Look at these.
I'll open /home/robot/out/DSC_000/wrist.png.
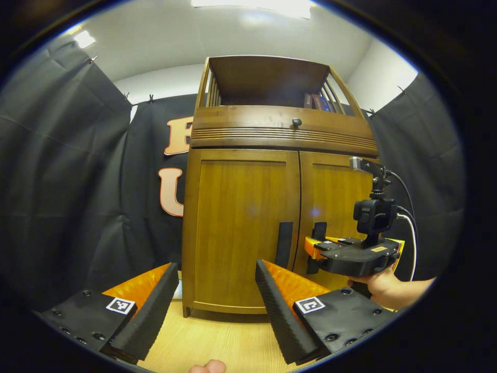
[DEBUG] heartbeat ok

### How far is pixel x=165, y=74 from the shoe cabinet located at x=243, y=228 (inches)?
Approximately 69.1 inches.

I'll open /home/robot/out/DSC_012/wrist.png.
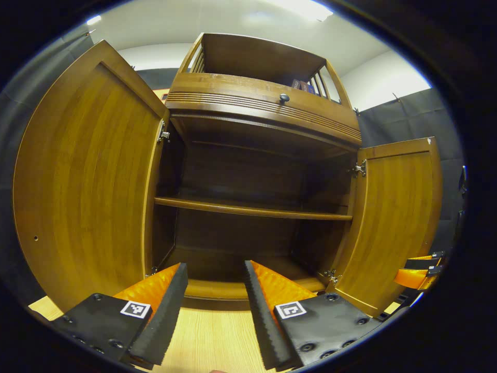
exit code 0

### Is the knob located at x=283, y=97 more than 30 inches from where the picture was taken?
No.

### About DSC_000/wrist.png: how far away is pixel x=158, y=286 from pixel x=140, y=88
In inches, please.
Approximately 71.2 inches.

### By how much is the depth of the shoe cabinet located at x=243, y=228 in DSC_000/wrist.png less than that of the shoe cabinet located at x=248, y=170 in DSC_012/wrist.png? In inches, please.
12.9 inches.

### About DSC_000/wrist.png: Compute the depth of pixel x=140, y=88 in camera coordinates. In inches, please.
Approximately 42.4 inches.

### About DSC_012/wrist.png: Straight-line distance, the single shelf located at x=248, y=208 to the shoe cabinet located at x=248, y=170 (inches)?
Approximately 14.5 inches.

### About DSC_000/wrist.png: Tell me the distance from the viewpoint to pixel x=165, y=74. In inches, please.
Approximately 44.8 inches.

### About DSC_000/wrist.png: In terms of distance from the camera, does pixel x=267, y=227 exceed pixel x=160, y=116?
No.

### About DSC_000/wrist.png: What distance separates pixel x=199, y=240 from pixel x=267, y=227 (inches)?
Approximately 6.3 inches.

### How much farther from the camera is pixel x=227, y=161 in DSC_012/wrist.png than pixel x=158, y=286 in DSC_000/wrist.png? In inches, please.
22.8 inches.

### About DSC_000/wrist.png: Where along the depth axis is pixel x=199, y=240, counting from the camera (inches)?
Approximately 13.9 inches.

